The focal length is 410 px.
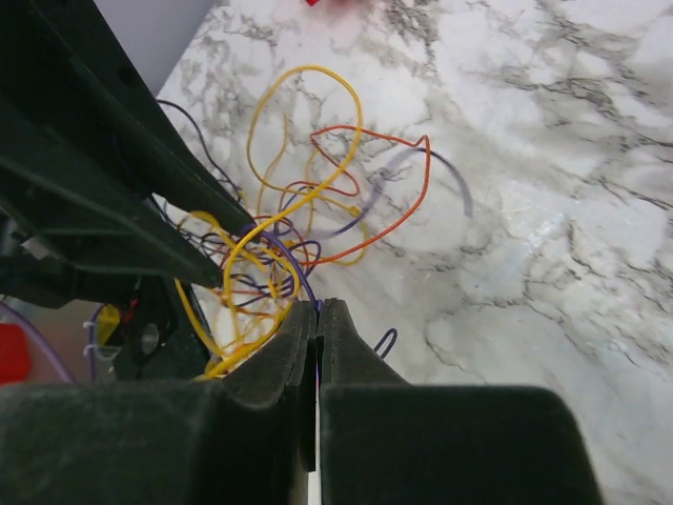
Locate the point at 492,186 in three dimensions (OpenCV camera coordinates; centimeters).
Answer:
(8.9, -4.0, 24.0)

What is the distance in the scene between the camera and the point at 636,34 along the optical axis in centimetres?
21.3

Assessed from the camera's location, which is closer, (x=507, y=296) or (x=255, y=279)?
(x=507, y=296)

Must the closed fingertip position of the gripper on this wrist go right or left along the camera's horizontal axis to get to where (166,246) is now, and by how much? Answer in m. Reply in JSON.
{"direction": "left", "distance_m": 0.061}

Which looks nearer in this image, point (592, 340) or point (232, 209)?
point (232, 209)

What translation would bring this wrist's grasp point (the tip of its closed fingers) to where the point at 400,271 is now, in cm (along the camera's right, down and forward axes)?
(4.5, -0.9, 11.5)

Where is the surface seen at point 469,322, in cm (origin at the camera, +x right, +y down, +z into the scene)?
(7.2, 3.8, 22.9)

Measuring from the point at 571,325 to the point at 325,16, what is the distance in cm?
33.4

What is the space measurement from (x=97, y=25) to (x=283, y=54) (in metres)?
0.273

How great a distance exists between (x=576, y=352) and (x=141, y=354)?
0.387 m

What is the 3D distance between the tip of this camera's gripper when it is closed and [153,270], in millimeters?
81

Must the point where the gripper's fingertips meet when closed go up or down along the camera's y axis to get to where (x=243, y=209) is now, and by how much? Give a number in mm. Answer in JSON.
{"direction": "up", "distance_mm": 38}

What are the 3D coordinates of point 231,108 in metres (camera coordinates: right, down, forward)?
(-0.114, -0.155, 0.437)

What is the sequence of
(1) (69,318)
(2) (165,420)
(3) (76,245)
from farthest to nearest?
(1) (69,318)
(3) (76,245)
(2) (165,420)

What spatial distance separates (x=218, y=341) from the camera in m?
0.356

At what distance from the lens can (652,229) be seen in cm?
18.8

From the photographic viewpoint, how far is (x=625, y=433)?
0.579 ft

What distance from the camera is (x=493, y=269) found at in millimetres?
228

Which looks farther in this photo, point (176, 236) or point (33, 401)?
point (176, 236)

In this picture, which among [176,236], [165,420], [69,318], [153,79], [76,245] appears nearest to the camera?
[165,420]

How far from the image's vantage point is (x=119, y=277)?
1.402ft

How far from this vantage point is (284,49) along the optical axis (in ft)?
1.325

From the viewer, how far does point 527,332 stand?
21.0cm

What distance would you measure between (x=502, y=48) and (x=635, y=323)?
0.180 metres

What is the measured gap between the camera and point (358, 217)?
0.296m

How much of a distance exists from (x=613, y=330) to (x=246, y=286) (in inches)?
10.17

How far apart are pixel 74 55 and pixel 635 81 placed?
25.5 cm
